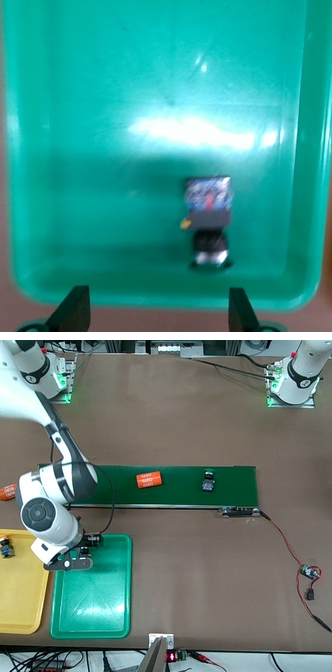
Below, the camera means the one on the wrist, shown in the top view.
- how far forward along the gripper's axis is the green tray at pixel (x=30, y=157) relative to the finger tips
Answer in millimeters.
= 91
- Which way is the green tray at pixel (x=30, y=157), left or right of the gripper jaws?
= left
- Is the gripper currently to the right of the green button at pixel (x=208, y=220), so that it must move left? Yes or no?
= No
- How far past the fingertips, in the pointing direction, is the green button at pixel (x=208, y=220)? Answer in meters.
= 0.074
